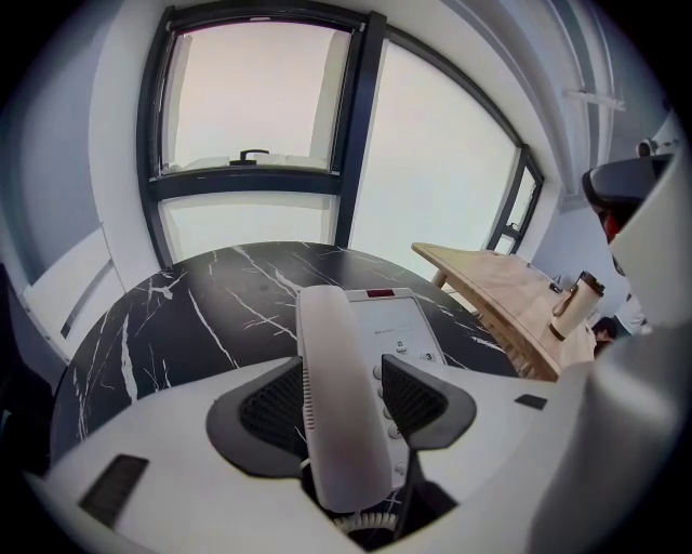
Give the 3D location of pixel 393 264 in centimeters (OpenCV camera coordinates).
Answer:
(13.9, -3.6, 44.8)

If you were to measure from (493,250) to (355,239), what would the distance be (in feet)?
5.002

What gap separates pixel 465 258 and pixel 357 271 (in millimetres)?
492

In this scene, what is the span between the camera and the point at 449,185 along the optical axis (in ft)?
2.946

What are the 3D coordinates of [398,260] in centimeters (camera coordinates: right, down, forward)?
(39.1, -12.2, 112.7)

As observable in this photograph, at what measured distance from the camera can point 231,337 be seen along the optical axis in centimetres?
19.3

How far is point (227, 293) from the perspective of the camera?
26.0cm

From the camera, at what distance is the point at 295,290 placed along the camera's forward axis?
0.297 meters

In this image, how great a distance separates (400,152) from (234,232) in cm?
94.1

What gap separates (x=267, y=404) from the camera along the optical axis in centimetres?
6.1

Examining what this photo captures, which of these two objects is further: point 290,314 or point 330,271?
point 330,271

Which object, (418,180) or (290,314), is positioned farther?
(418,180)

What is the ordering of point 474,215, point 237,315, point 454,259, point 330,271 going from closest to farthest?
point 237,315 < point 330,271 < point 454,259 < point 474,215

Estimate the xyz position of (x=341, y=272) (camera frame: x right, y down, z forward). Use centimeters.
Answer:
(-0.6, -1.2, 37.4)

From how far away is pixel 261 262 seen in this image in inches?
14.22

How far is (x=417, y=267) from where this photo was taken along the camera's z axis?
48.68 inches

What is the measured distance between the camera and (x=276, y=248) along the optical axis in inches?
16.93

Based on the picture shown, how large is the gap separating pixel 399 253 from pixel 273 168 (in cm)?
90.7

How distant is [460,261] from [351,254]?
1.313ft

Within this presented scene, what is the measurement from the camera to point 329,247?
0.483 meters

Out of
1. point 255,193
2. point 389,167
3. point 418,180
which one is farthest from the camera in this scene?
point 418,180

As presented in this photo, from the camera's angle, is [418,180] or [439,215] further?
[439,215]

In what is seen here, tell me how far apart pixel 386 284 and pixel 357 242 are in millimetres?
632
